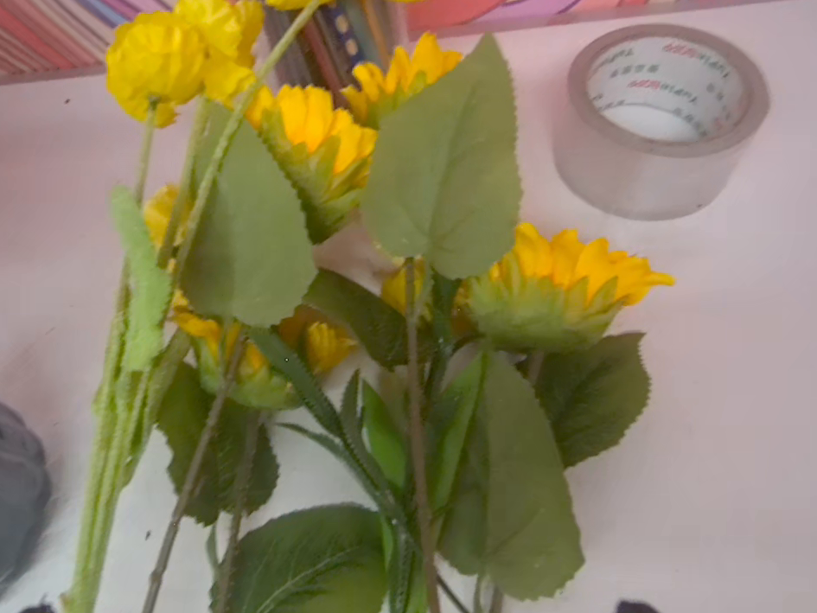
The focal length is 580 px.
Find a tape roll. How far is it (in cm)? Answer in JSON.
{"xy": [670, 100], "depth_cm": 35.7}
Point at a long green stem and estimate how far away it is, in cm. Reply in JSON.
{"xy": [416, 295], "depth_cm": 25.9}
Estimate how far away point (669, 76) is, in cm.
34.8
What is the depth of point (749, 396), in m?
0.271
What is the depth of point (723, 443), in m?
0.262
